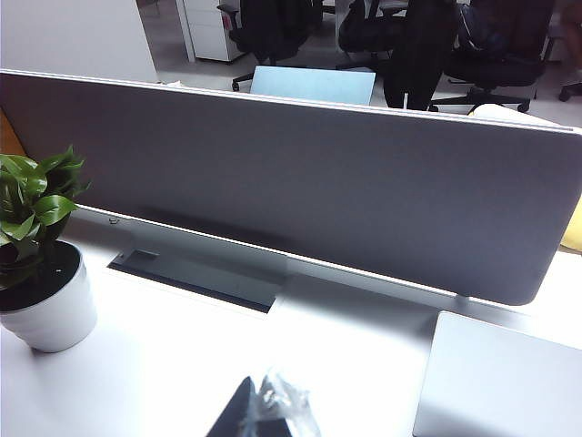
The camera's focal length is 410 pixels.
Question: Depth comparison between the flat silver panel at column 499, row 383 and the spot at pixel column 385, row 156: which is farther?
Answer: spot at pixel column 385, row 156

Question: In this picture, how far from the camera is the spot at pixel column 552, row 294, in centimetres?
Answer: 74.2

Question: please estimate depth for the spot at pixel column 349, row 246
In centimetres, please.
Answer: 75.7

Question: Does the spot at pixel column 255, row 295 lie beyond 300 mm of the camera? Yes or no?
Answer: Yes.

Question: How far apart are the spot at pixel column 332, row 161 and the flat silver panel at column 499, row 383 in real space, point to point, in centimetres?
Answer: 37.6

